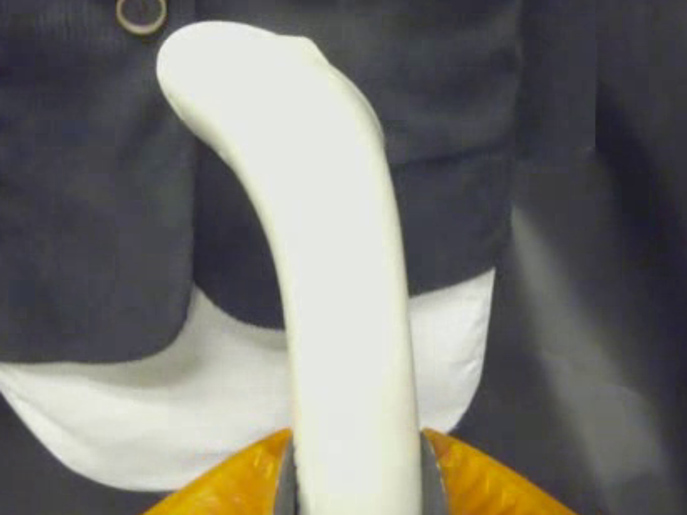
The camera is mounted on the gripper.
Could you estimate how far pixel <245, 409> is from the camera?
(a) 33.4 cm (b) 52.6 cm
Answer: a
Pixel <476, 37> is how far from the camera?
(a) 43.6 cm (b) 24.2 cm
Answer: b
Looking at this photo, is pixel <135, 47> or pixel <392, 454> farther from where the picture was taken?
(a) pixel <135, 47> (b) pixel <392, 454>
Answer: a
How far would I have to move to get from pixel <554, 262> to pixel <44, 25> in a straight line?
(a) 71.6 cm (b) 45.5 cm
Answer: a
Work out how far pixel <554, 262> is from the camera's viewpoint.
(a) 139.7 cm (b) 73.9 cm
Answer: b
Find the distance between pixel <509, 345> and the camera.
(a) 58.4 cm (b) 90.8 cm
Answer: b
How far does pixel <44, 25> lie from the point of view of this shot?
(a) 18.6 cm (b) 7.4 cm (c) 4.6 cm (d) 11.7 cm
Answer: a
